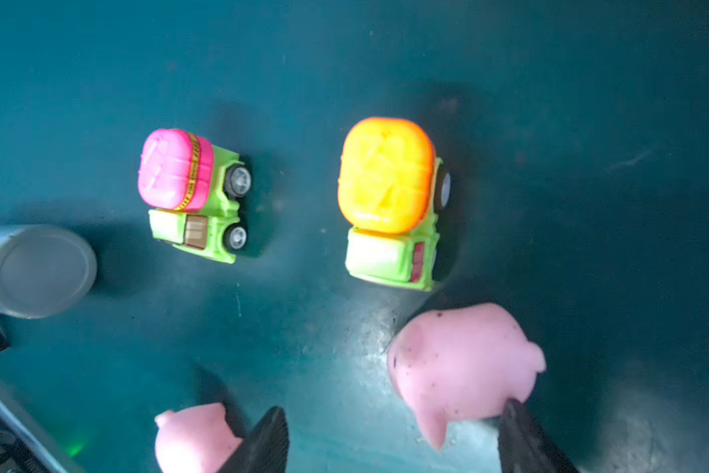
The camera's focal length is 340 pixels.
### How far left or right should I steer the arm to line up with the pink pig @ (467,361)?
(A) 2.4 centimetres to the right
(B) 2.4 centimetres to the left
A

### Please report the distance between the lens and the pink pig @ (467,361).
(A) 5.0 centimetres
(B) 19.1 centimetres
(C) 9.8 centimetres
C

